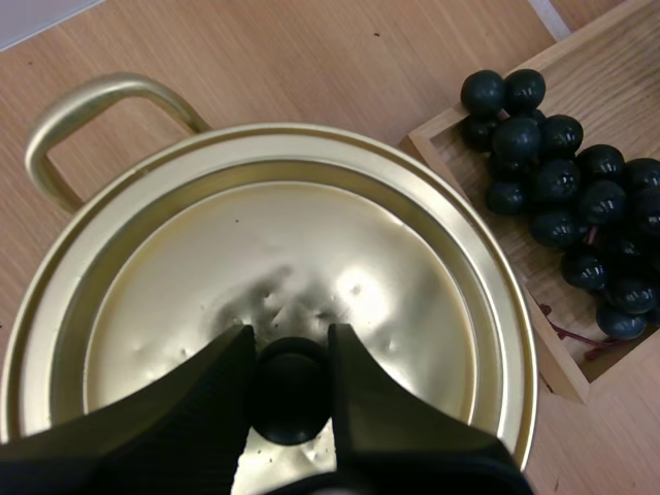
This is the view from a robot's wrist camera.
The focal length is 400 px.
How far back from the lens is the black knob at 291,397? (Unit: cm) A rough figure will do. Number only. 11
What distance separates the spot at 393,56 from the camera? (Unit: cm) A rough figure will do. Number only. 23
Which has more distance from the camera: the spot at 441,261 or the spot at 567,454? spot at 567,454
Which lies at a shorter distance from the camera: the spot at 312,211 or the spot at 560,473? spot at 312,211
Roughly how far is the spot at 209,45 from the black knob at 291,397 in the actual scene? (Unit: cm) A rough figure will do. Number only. 19
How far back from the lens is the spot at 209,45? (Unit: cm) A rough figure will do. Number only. 21
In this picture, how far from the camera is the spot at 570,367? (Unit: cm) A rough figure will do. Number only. 20
